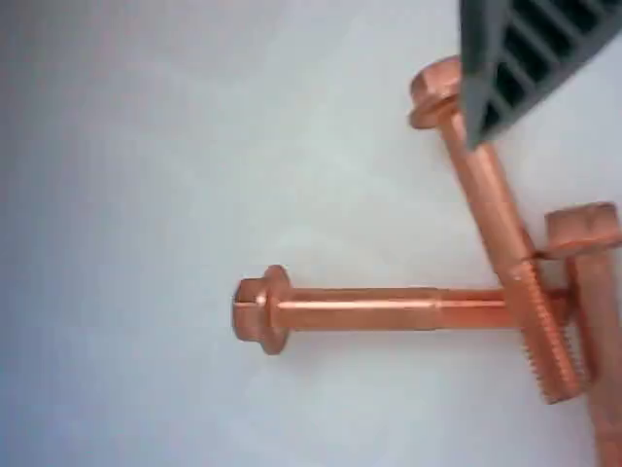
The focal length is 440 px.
need distance pixel 284,441 to pixel 441,413
Use millimetres. Roughly is fine.
About 82 millimeters.
What's the 3D distance pixel 341,84 to pixel 360,261? Use millimetres. Roughly is fine.
About 96 millimeters.
I want to know how far pixel 180,107 is from pixel 400,138. Use millimetres. Roughly is fine.
About 117 millimeters.
Need to know how much deeper pixel 400,138 is than pixel 7,254. Use millimetres. Roughly is fine.
About 39 millimeters.
How far does the camera sit from pixel 180,107? Use millimetres. Roughly is fine.
About 221 millimeters.
